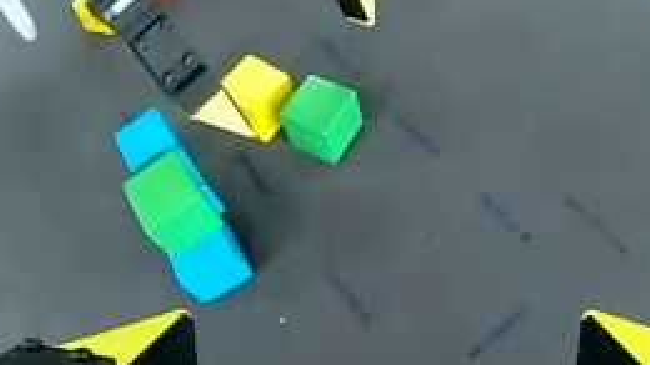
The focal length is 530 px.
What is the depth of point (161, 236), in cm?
20.4
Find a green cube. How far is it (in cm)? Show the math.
Position in the image: (326, 113)
Opposite edges: (290, 102), (355, 134)
Span in the image = sqrt((355 - 290)^2 + (134 - 102)^2) = 72 px
Real span ≈ 3.8 cm
Distance from the camera = focal length * real span / span in the image = 530 * 3.8 / 72 = 28.0 cm
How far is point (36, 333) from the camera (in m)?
0.230
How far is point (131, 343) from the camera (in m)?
0.082
